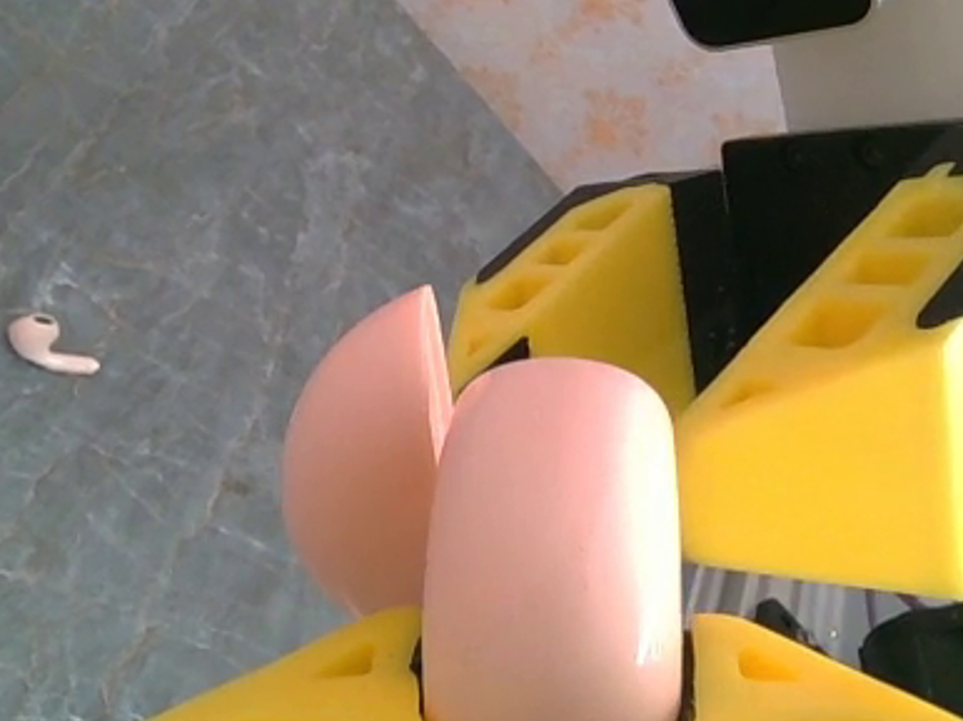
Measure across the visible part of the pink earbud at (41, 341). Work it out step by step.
Physical size ~ 2.9 cm
Endpoints: (16, 318), (78, 376)
Apparent size = sqrt((78 - 16)**2 + (376 - 318)**2) = 85 px
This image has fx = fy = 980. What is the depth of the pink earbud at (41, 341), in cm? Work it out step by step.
Depth = focal length * physical size / apparent size = 980 * 2.9 / 85 = 33.4 cm
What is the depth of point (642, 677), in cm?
6.8
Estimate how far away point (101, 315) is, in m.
0.370
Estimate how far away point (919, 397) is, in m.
0.108
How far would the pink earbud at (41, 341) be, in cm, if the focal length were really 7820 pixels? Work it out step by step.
Depth = focal length * physical size / apparent size = 7820 * 2.9 / 85 = 266.8 cm
